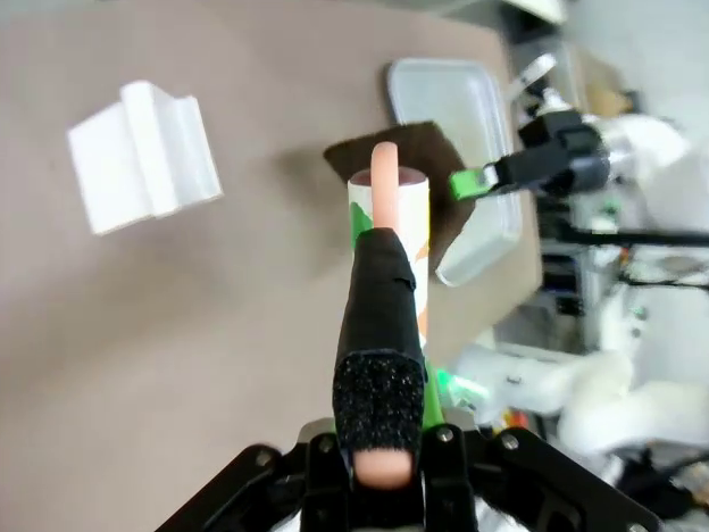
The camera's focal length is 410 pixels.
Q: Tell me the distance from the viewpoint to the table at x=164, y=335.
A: Roughly 38.6 centimeters
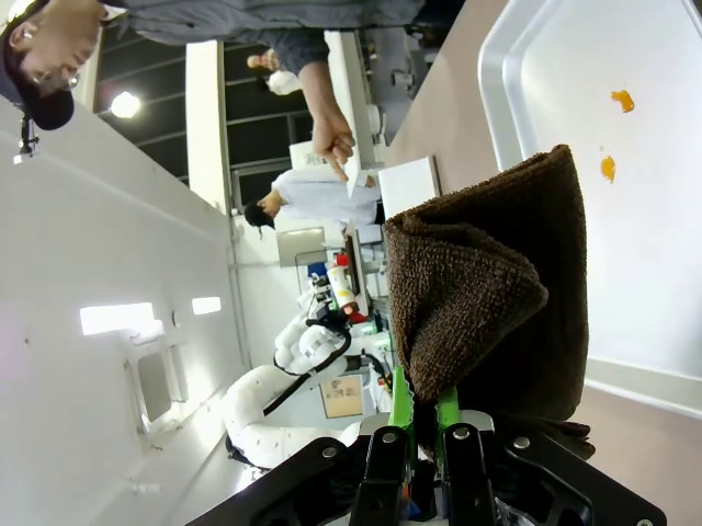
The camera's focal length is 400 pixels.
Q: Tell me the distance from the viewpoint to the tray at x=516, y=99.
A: Roughly 37.8 centimeters
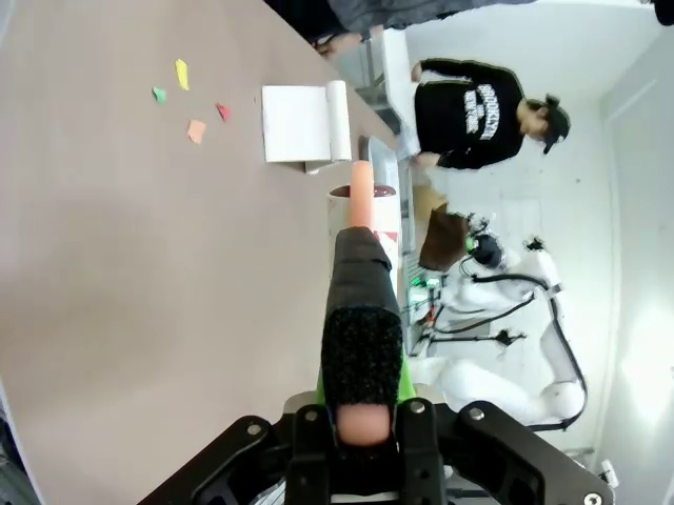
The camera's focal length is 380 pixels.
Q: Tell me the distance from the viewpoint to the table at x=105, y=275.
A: Roughly 24.3 centimeters
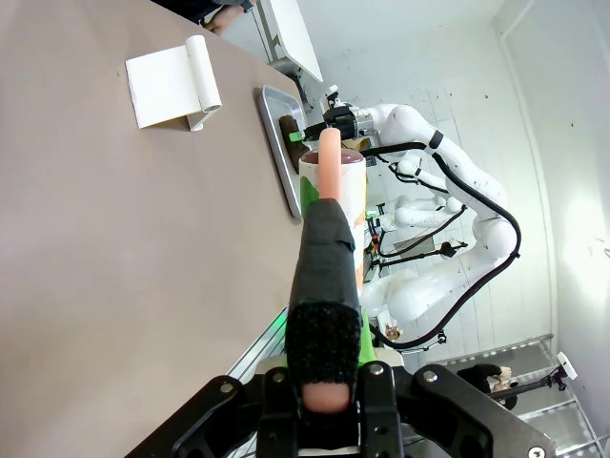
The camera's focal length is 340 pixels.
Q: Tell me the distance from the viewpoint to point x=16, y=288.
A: Roughly 20.7 centimeters
